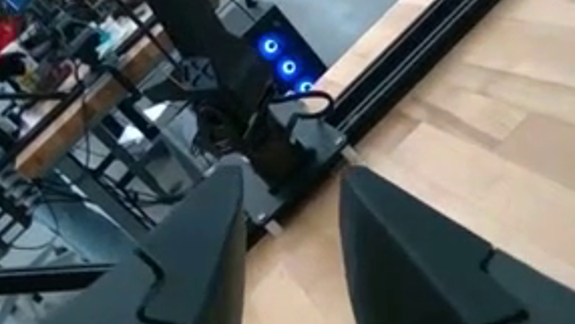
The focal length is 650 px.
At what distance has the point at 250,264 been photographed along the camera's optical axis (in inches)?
25.89

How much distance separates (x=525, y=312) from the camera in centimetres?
6.6

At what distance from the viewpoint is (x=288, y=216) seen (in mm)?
672

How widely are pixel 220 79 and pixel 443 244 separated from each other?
0.551m

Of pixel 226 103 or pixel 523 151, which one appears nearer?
pixel 523 151

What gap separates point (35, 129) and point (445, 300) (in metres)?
2.019

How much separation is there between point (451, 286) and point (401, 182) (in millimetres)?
527

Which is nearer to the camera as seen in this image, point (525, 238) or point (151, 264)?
point (151, 264)

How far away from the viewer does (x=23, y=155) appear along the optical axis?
1.822m

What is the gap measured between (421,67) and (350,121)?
93 millimetres

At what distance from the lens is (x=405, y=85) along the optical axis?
68.8 centimetres

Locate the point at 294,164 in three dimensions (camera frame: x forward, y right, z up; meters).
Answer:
(0.678, 0.006, 0.000)

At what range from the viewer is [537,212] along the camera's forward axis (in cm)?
46.5

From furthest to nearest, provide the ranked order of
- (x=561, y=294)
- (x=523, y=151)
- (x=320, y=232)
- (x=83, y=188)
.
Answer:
(x=83, y=188), (x=320, y=232), (x=523, y=151), (x=561, y=294)

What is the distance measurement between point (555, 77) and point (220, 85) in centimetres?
29.4

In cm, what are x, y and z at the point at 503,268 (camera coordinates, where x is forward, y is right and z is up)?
(7.5, 2.3, -1.1)

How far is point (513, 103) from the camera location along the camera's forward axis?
1.838ft

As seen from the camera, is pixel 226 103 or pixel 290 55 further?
pixel 290 55

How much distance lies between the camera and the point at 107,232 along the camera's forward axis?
6.961 feet

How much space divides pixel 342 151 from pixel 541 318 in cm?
60.4

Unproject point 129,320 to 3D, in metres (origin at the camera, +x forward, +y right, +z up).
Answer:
(0.060, -0.014, -0.014)

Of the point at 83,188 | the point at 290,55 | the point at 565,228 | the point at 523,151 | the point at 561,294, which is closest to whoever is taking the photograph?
the point at 561,294

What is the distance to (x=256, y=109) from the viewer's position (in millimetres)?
649
